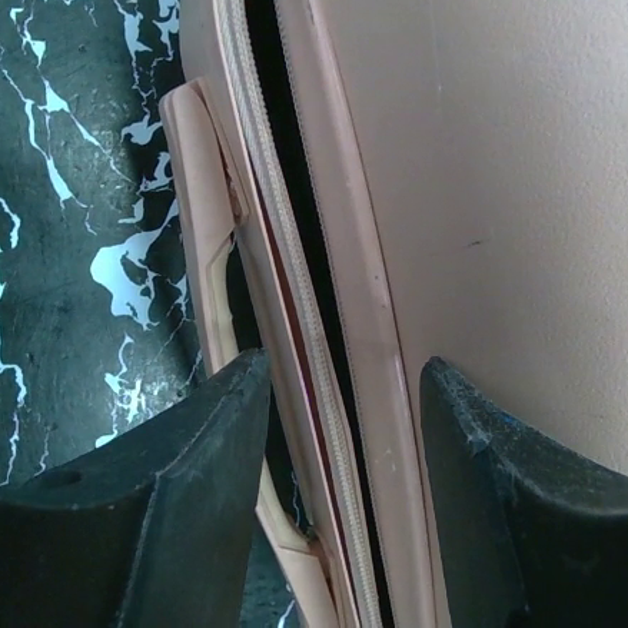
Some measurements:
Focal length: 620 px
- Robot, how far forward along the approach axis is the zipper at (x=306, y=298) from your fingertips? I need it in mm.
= 17
